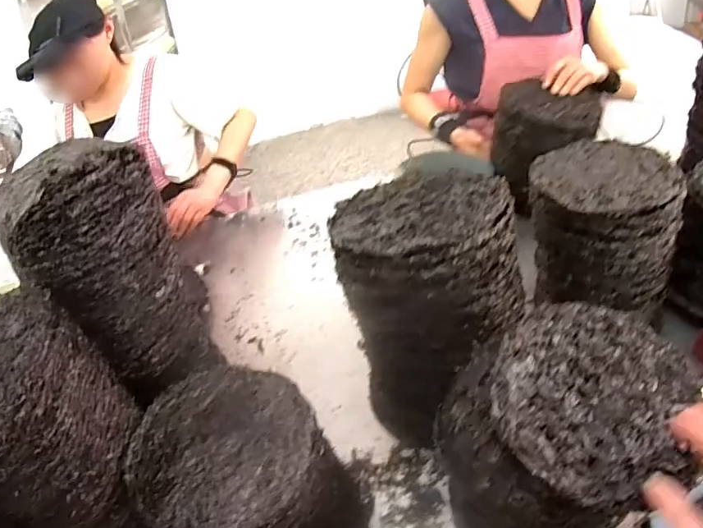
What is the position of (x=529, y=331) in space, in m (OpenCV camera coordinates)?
(0.151, 0.056, 0.409)

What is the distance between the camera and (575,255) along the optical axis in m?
0.581

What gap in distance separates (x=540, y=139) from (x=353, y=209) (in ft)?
1.441

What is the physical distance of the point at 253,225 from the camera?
3.653 feet

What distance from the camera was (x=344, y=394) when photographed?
27.93 inches

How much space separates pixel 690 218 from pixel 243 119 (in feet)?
3.079

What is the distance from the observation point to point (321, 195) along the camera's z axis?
1.187 m

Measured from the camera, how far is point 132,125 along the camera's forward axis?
1.020m

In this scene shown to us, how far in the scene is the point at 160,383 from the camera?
0.629 m

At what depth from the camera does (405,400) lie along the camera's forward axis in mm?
586

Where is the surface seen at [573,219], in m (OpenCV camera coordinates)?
(0.258, -0.058, 0.553)

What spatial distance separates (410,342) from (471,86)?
806 mm

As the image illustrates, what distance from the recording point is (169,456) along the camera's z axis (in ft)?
1.432

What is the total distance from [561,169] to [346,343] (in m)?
0.409

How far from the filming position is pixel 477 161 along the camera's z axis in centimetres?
97.1

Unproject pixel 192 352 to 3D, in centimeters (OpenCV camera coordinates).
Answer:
(-21.7, 11.0, 64.6)
